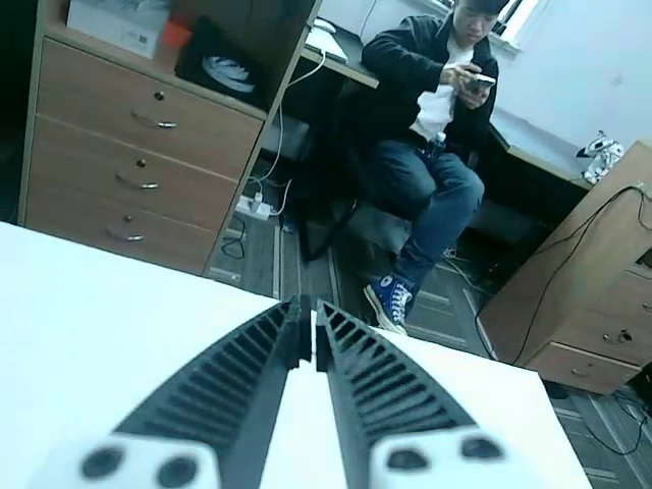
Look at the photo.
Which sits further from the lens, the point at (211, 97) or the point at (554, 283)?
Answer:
the point at (554, 283)
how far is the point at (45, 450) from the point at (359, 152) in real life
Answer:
roughly 1.48 m
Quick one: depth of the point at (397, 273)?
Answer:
roughly 1.42 m
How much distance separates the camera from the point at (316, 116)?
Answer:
roughly 1.95 m
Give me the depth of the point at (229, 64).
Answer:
roughly 1.18 m
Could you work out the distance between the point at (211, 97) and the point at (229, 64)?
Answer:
roughly 0.13 m
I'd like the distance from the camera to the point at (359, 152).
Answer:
roughly 1.67 m
